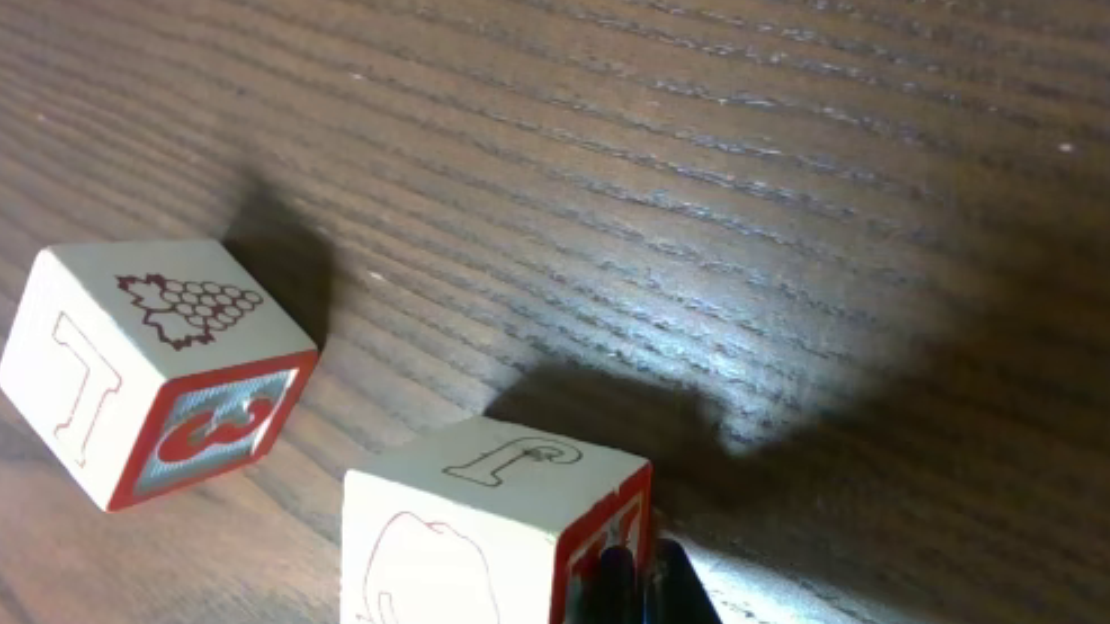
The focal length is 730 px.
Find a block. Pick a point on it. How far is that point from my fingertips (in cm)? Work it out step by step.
Where the fingertips would meet: pixel (628, 607), depth ≈ 9.5 cm
Block: pixel (158, 357), depth ≈ 10.4 cm
Forward = object depth - fingertip depth = 10.4 - 9.5 = 0.9 cm
Right of the fingertips ≈ -6.8 cm
Down from the fingertips ≈ -3.2 cm
Straight-line distance = √(forward² + right² + down²) = √(0.9² + (-6.8)² + (-3.2)²) = 7.6 cm
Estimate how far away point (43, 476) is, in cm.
16.9
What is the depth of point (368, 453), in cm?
12.8
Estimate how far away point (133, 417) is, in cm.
10.4
